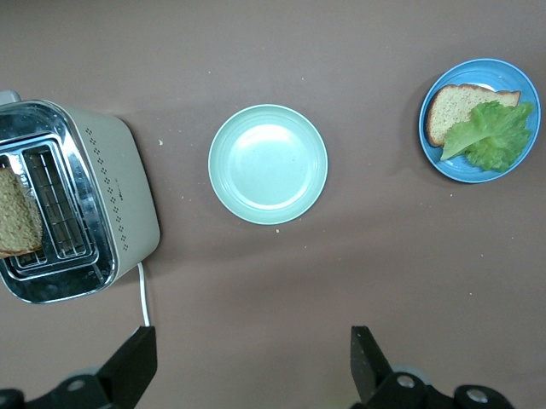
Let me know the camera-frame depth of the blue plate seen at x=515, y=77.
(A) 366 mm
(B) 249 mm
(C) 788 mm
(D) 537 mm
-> D
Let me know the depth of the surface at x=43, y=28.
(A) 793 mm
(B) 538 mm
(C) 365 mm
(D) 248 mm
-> B
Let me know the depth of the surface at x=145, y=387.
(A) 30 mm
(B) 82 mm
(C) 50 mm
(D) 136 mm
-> D
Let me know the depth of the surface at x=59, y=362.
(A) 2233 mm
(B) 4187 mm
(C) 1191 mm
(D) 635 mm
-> D
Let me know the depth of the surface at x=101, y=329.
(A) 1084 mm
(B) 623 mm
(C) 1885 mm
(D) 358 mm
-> B
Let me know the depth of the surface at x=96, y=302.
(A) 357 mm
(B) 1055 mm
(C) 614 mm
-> C
